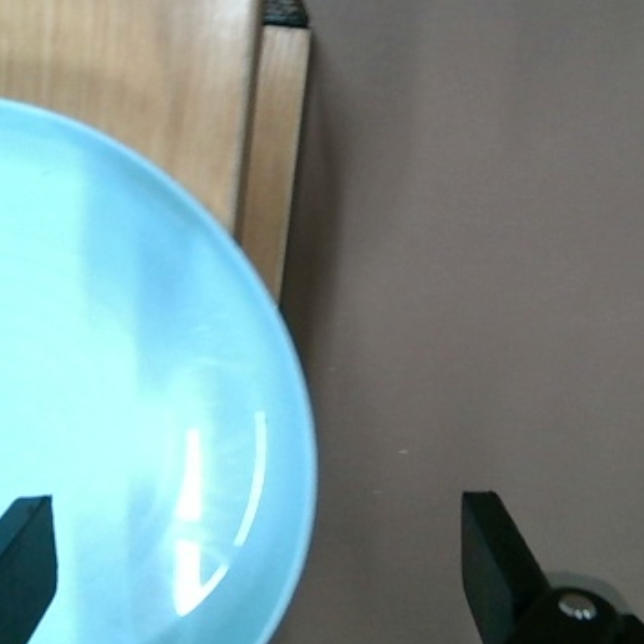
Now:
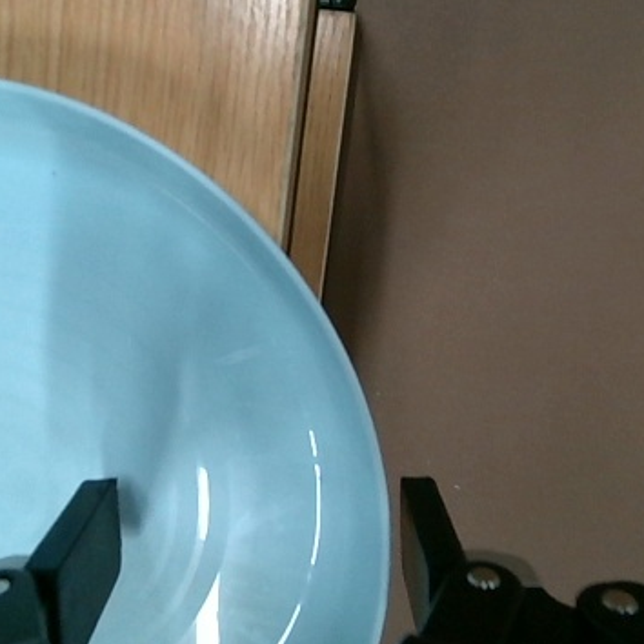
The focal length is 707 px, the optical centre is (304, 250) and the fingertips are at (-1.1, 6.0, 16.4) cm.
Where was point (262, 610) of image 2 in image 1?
[218, 527]
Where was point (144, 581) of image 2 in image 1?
[120, 509]
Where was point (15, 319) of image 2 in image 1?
[14, 292]
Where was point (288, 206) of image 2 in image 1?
[237, 200]
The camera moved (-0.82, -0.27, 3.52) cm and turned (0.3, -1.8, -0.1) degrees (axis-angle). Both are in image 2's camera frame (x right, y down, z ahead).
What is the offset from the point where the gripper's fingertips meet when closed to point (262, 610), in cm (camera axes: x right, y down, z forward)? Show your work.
Match in image 1: (218, 527)
Lens distortion: small
Without the rotation = (218, 527) rotated by (-0.3, 1.8, 0.1) degrees = (240, 530)
Shift in y = 530 - 610 = -80 px
Pixels from centre = 530 - 250 = 280 px
Depth = (focal length × move down - pixels from centre × move ahead) / shift = (707 × (-0.27) - 280 × 3.52) / (-80) = (-190.89 - 985.6) / (-80) = -1176.49 / (-80) = 14.7 cm
Right of the camera = (x - centre x) × depth / focal length = (262 - 304) × 14.7 / 707 = -0.9 cm
Down from the camera = (y - centre y) × depth / focal length = (610 - 250) × 14.7 / 707 = 7.5 cm
Offset = (right, down, depth) - fingertips = (-0.9, 7.5, 14.7) - (-1.1, 6.0, 16.4) = (0.2, 1.5, -1.7) cm
Between the fingers? maybe
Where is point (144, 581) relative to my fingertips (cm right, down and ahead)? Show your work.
Match in image 1: (120, 509)
Lens distortion: small
Without the rotation = (120, 509) rotated by (-0.3, 1.8, 0.1) degrees = (143, 511)
Shift in y = 511 - 581 = -70 px
Pixels from centre = 511 - 250 = 261 px
Depth = (focal length × move down - pixels from centre × move ahead) / shift = (707 × (-0.27) - 261 × 3.52) / (-70) = (-190.89 - 918.72) / (-70) = -1109.61 / (-70) = 15.9 cm
Right of the camera = (x - centre x) × depth / focal length = (144 - 304) × 15.9 / 707 = -3.6 cm
Down from the camera = (y - centre y) × depth / focal length = (581 - 250) × 15.9 / 707 = 7.4 cm
Offset = (right, down, depth) - fingertips = (-3.6, 7.4, 15.9) - (-1.1, 6.0, 16.4) = (-2.5, 1.4, -0.5) cm
Between the fingers? maybe
